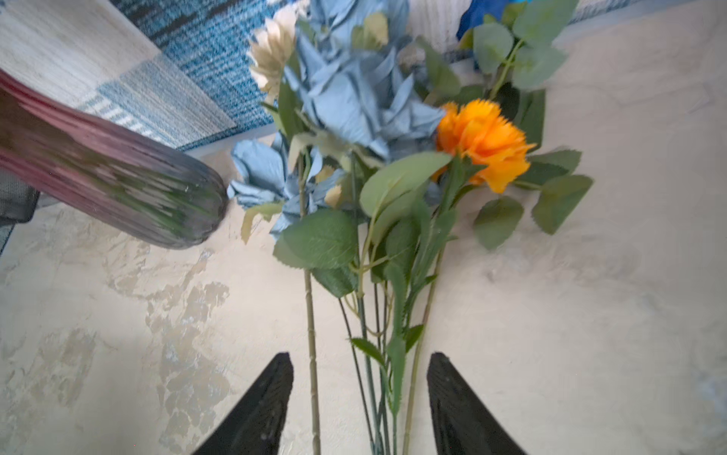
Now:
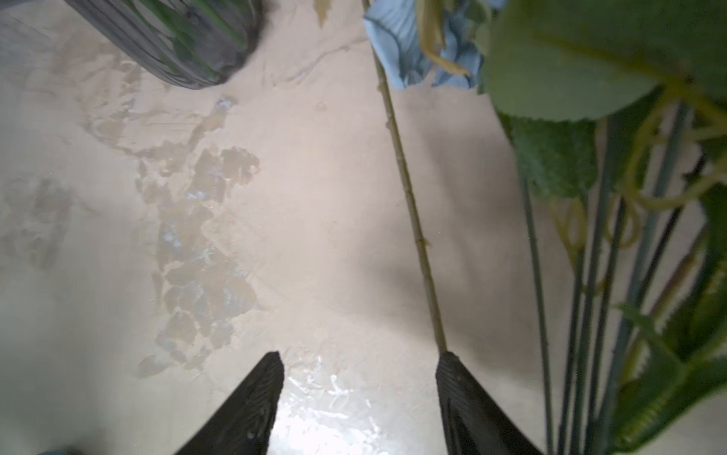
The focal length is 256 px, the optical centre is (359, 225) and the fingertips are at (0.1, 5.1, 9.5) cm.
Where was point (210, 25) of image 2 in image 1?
[193, 214]
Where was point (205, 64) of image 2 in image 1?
[192, 234]
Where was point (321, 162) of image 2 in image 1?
[266, 283]
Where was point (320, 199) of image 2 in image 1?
[266, 307]
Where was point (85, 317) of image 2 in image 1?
[102, 438]
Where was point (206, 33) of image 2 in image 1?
[189, 218]
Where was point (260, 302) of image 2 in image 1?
[232, 388]
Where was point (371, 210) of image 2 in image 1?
[296, 308]
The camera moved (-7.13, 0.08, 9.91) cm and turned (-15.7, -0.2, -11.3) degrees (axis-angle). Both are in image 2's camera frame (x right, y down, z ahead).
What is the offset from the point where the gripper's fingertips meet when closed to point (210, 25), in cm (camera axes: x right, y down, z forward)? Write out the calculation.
In image 1: (193, 214)
Lens distortion: small, but non-square pixels can throw off triangulation
Depth by eye ~ 16.9 cm
Right of the camera ~ -9.9 cm
Down from the camera ~ -12.3 cm
Offset = (right, down, depth) - fingertips = (-9.9, -12.3, 16.9) - (0.1, 5.1, 9.5) = (-10.0, -17.4, 7.4) cm
Is that point where the fingertips would close? no
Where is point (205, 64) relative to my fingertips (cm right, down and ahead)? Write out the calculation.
In image 1: (192, 234)
Lens distortion: small, but non-square pixels can throw off triangulation
Depth by eye ~ 18.6 cm
Right of the camera ~ -11.2 cm
Down from the camera ~ -10.9 cm
Offset = (right, down, depth) - fingertips = (-11.2, -10.9, 18.6) - (0.1, 5.1, 9.5) = (-11.3, -16.0, 9.1) cm
Is that point where the fingertips would close? no
